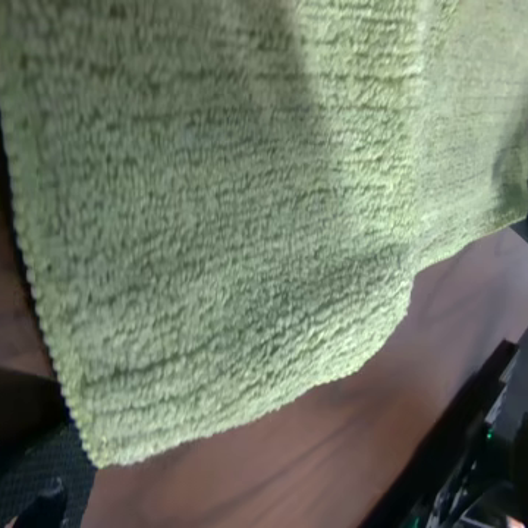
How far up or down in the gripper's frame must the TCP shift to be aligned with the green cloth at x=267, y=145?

5.0 centimeters up

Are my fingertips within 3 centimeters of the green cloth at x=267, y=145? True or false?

false

